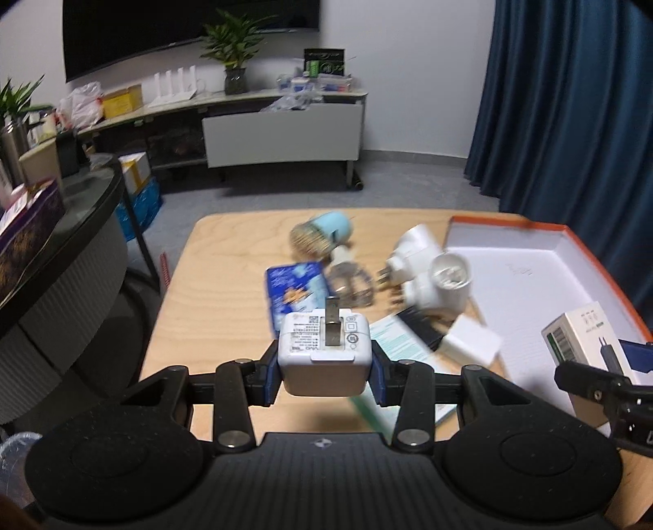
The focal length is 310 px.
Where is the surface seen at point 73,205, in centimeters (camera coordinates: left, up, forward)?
(41.5, 12.2, 36.5)

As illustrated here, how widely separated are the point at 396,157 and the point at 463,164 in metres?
0.453

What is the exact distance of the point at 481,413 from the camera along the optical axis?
68 millimetres

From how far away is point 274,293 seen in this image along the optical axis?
27.5 centimetres

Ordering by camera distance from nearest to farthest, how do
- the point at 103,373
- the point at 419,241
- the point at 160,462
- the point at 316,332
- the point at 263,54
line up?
the point at 160,462, the point at 316,332, the point at 419,241, the point at 103,373, the point at 263,54

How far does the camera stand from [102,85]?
1.042 m

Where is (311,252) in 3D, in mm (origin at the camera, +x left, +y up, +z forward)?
(15, 30, 335)

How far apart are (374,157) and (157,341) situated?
1623 mm

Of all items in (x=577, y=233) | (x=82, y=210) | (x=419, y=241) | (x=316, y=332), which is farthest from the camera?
(x=577, y=233)

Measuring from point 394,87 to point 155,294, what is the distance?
1.468 m

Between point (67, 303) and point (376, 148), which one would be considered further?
point (376, 148)

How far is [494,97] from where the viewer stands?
3.770 feet

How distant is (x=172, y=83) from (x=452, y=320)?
157.3cm

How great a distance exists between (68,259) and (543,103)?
1579 mm

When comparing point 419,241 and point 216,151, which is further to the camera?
point 216,151

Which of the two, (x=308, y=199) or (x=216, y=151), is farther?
(x=308, y=199)

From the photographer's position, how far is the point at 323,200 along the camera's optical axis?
4.175 feet

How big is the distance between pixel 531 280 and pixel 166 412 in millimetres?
420

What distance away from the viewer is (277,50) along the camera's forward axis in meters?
1.162

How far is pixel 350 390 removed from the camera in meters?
0.133

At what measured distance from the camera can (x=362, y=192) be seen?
134.5cm

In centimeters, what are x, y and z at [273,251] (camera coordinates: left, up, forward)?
(6.4, 3.4, 37.4)

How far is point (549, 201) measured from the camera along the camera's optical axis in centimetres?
100.6
